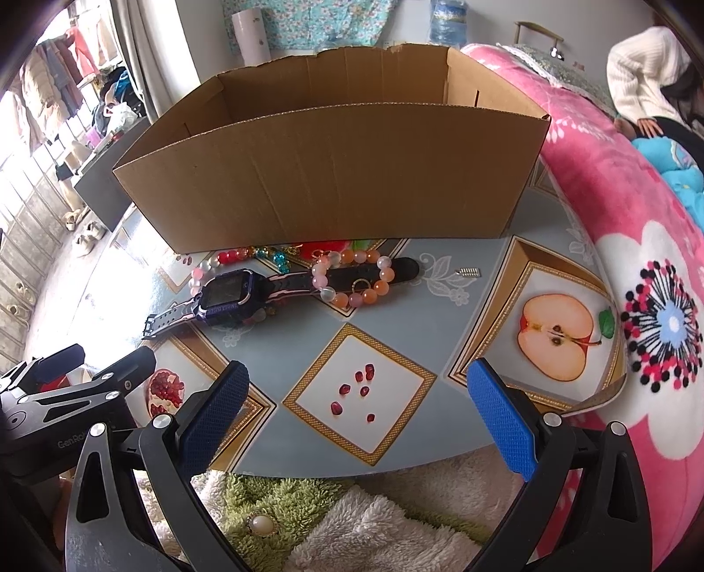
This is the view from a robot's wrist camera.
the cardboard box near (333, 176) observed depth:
15.6 centimeters
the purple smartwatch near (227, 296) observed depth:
17.6 centimeters
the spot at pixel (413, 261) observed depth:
19.7 centimeters
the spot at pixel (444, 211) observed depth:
18.2 centimeters
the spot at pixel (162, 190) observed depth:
15.5 centimeters
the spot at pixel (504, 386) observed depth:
8.7 centimeters
